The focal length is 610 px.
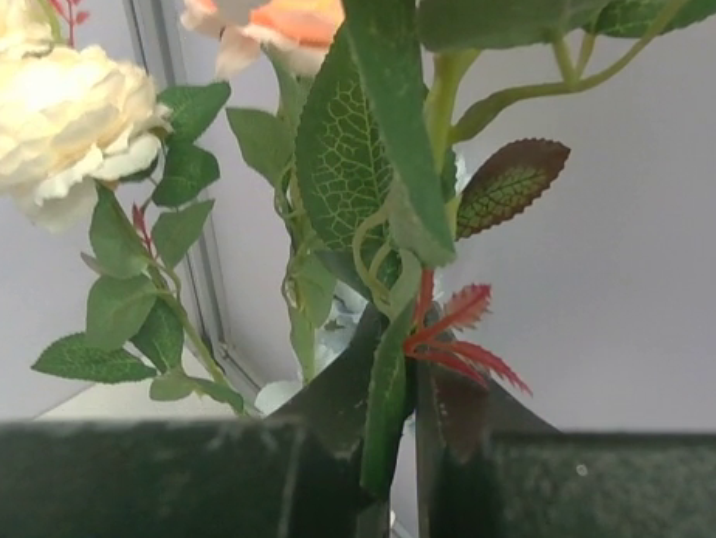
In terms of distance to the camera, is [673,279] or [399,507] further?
[399,507]

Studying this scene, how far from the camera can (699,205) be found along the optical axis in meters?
0.253

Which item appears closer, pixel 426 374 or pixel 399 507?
pixel 426 374

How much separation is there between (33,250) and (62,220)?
1.296 feet

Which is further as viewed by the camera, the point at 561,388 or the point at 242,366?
the point at 242,366

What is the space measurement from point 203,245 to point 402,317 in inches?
24.31

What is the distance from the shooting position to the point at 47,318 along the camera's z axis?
637 mm

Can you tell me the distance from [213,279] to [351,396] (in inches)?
26.21

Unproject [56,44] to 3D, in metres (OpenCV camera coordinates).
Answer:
(-0.121, -0.091, 0.250)

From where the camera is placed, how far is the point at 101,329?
25.2 cm

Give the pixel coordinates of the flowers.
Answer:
[378, 160]

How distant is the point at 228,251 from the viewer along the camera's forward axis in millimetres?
685

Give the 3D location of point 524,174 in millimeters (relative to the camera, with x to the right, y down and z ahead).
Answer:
(34, -19, 119)

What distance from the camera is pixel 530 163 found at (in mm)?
119

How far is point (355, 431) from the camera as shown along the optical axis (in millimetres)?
75

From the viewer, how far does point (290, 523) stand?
37 mm

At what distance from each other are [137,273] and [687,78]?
24.3 cm

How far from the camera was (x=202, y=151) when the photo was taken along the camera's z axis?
0.267 metres
